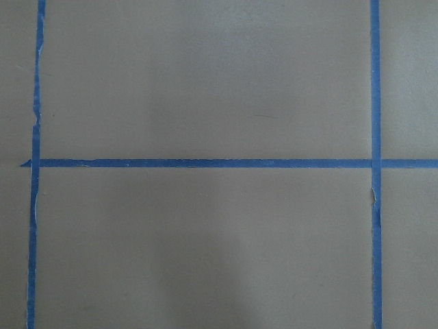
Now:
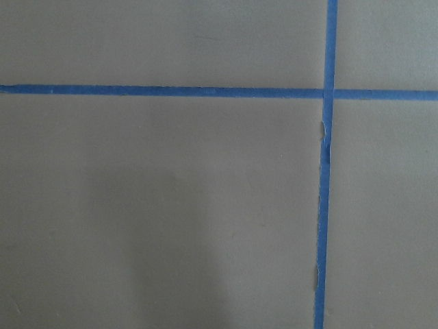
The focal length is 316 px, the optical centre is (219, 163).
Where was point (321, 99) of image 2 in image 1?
[370, 168]
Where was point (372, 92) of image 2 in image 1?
[416, 161]
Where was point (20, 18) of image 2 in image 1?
[100, 101]
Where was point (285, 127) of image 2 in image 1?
[338, 194]
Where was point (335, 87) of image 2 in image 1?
[382, 157]
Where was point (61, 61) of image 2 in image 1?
[137, 138]
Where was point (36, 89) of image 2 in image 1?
[114, 163]
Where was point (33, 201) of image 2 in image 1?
[109, 265]
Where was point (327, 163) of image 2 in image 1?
[378, 226]
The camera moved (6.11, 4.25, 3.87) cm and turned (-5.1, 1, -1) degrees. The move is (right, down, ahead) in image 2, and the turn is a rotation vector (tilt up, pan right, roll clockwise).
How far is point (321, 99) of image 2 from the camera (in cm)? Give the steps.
In image 1: (370, 168)
Lens distortion: small
Corrected for the turn = (370, 168) rotated by (5.1, -1, 1) degrees = (364, 142)
Shift in x = 364 − 321 = 43 px
Pixels from centre = 364 − 219 = 145 px
Depth = (focal length × move right − pixels from centre × move ahead) / shift = (316 × 6.11 − 145 × 3.87) / 43 = (1930.76 − 561.15) / 43 = 1369.61 / 43 = 31.9 cm
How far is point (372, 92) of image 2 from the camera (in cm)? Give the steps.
In image 1: (416, 161)
Lens distortion: small
Corrected for the turn = (416, 161) rotated by (5.1, -1, 1) degrees = (409, 136)
Shift in y = 136 − 92 = 44 px
Pixels from centre = 136 − 163 = -27 px
Depth = (focal length × move down − pixels from centre × move ahead) / shift = (316 × 4.25 − (-27) × 3.87) / 44 = (1343 − (-104.49)) / 44 = 1447.49 / 44 = 32.9 cm
